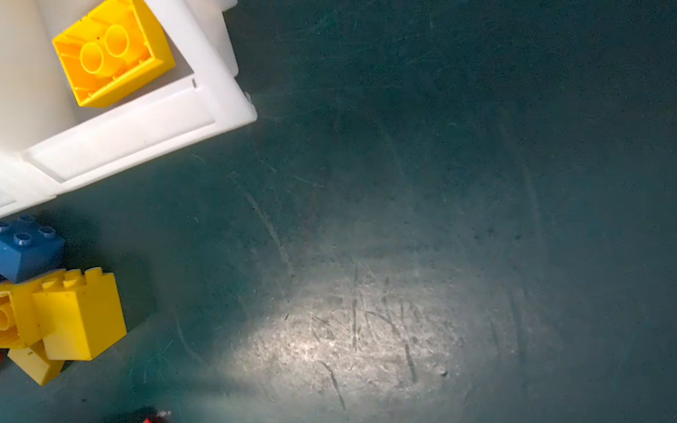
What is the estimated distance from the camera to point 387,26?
180mm

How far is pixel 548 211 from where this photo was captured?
183 millimetres

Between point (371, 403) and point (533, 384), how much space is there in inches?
3.00

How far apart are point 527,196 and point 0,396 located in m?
0.36

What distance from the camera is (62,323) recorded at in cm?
19.0

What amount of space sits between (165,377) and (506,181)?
21.4 centimetres

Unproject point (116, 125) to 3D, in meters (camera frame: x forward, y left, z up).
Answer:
(0.156, 0.096, 0.035)

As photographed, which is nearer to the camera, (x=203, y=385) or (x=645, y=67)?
(x=645, y=67)

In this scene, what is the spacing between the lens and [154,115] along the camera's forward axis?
0.511 feet

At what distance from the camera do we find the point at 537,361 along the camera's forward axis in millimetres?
192

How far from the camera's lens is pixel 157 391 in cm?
22.4

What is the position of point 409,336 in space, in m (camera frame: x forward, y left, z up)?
(0.198, -0.034, -0.059)

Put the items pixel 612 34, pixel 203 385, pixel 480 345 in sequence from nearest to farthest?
pixel 612 34 → pixel 480 345 → pixel 203 385

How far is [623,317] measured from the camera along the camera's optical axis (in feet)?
0.61

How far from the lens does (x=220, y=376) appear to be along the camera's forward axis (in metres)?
0.22

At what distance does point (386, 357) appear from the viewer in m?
0.20

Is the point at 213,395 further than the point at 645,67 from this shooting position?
Yes

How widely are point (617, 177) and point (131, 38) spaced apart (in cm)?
21.5

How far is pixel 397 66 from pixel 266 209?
0.285 ft

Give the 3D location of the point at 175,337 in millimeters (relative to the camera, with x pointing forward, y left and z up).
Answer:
(217, 99, -71)

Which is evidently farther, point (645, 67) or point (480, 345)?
point (480, 345)

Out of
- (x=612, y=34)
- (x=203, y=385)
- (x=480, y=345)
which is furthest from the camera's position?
(x=203, y=385)
